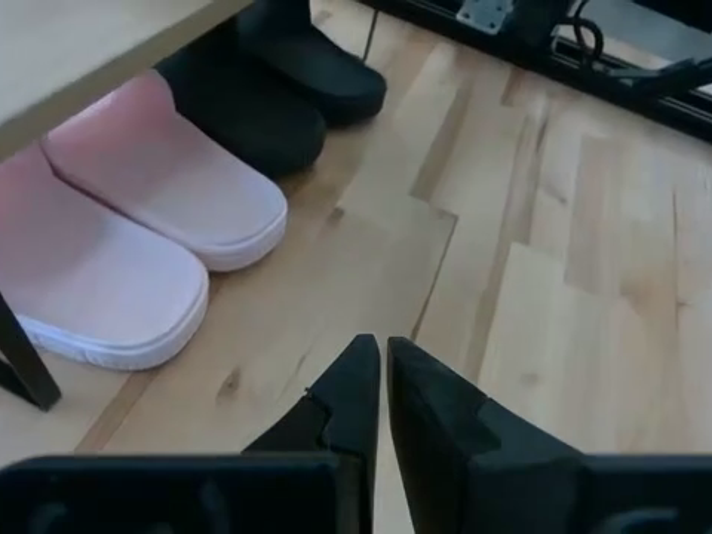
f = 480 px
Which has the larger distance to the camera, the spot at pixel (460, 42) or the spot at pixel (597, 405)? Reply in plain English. Looks like the spot at pixel (460, 42).
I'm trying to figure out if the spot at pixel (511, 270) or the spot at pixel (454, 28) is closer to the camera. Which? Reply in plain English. The spot at pixel (511, 270) is nearer the lens.
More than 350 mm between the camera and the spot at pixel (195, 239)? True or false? False.
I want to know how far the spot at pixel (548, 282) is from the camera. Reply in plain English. 353 mm or so.
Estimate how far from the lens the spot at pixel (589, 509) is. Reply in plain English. 36 mm or so.
